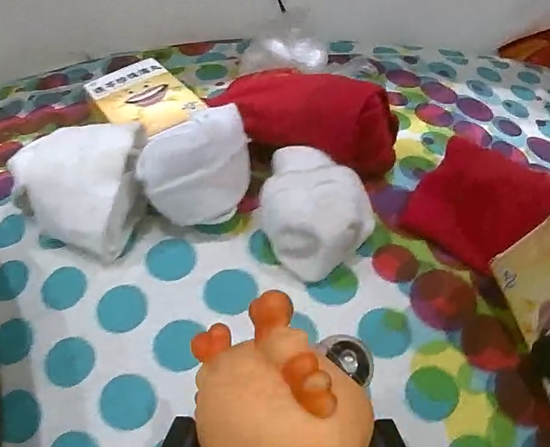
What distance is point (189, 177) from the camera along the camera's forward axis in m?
0.20

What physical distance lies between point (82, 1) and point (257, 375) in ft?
1.12

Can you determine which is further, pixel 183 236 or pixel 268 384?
pixel 183 236

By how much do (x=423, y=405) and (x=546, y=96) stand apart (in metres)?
0.32

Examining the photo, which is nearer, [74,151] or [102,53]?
[74,151]

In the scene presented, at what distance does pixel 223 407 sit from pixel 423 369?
11.8 cm

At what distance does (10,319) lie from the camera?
0.630ft

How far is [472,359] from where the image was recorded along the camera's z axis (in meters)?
0.18

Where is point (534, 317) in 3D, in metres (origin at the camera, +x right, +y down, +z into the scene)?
(0.108, 0.035, 0.165)

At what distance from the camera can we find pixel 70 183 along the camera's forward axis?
19.5 centimetres

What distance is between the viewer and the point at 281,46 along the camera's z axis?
11.70 inches

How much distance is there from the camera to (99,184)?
0.638 ft

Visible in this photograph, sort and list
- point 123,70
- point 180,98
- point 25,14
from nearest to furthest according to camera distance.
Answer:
point 180,98, point 123,70, point 25,14

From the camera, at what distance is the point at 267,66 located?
0.996ft

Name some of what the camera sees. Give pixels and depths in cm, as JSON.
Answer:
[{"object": "dotted tablecloth", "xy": [83, 359], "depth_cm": 18.1}, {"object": "orange rubber toy animal", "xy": [291, 433], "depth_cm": 8.8}]

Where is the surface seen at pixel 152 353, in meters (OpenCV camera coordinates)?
(-0.053, 0.054, 0.184)

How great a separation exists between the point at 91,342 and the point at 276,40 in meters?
0.23

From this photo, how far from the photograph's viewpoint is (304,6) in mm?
348
